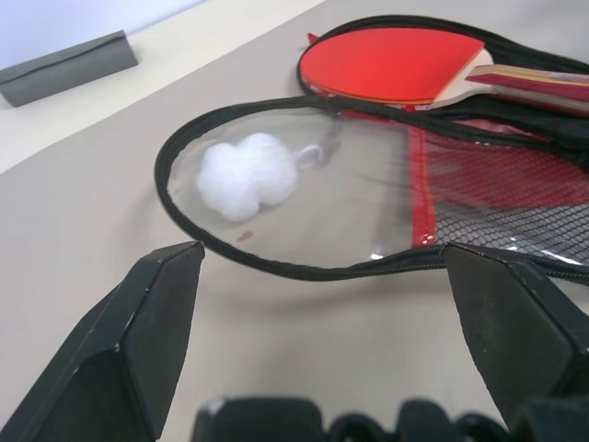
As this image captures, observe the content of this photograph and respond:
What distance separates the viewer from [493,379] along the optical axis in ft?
0.250

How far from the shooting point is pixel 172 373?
0.250 ft

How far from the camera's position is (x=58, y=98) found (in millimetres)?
438

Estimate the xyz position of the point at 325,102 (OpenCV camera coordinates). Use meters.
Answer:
(0.026, -0.098, 0.292)

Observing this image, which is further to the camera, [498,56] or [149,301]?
[498,56]

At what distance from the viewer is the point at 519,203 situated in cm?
19.8

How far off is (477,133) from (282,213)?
13.9cm

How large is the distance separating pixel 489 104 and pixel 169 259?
26.2cm

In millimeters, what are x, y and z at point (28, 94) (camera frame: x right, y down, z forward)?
(-322, -159, 439)

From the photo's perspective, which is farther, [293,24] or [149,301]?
[293,24]

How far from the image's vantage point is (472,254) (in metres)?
0.088

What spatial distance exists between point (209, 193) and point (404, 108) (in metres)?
0.161

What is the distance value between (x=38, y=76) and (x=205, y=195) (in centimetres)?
38.2

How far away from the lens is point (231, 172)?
217 mm

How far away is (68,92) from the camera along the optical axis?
1.464 feet

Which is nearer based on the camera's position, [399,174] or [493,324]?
[493,324]

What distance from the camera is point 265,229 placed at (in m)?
0.216

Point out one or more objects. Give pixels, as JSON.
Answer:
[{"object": "case", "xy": [305, 198]}]
